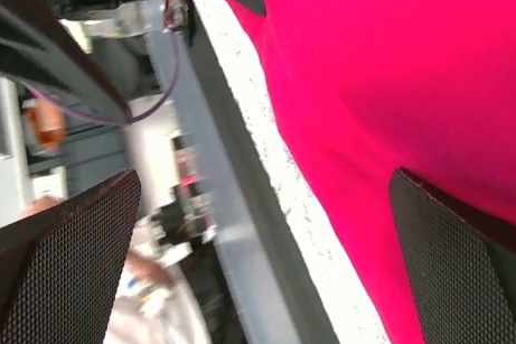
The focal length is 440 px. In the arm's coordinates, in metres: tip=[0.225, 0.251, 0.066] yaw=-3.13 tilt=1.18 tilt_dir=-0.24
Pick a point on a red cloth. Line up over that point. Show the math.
Red cloth: pixel (440, 38)
Going straight down, the gripper lands at: (359, 149)
Offset right in the picture ≈ 0.022 m
Offset up in the picture ≈ 0.053 m
Picture right, in the arm's axes = (cos(yaw), sin(yaw)) = (cos(-3.13), sin(-3.13)) = (-1.000, -0.012)
Picture up, in the arm's axes = (-sin(yaw), cos(yaw)) = (0.012, -1.000)
Move = offset right × picture right + offset up × picture up = 0.022 × (-1.000, -0.012) + 0.053 × (0.012, -1.000) = (-0.021, -0.053) m
New position = tip + move = (0.225, 0.251) + (-0.021, -0.053) = (0.204, 0.198) m
Distance to move = √((-0.021)² + (-0.053)²) = 0.057 m
Already lined up (within 0.02 m)? 0.057 ≥ 0.02, so no
